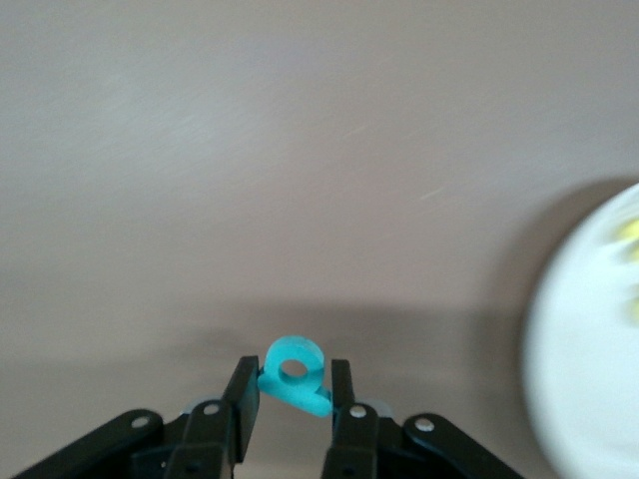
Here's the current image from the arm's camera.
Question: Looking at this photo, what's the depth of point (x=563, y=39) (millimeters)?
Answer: About 219 millimeters.

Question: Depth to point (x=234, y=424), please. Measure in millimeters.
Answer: About 121 millimeters.

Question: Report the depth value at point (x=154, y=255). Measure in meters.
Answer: About 0.199 meters.

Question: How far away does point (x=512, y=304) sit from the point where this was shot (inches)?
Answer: About 8.7 inches.

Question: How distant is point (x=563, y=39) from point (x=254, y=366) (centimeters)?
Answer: About 24.2 centimeters.

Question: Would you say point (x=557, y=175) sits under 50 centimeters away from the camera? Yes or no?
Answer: Yes.

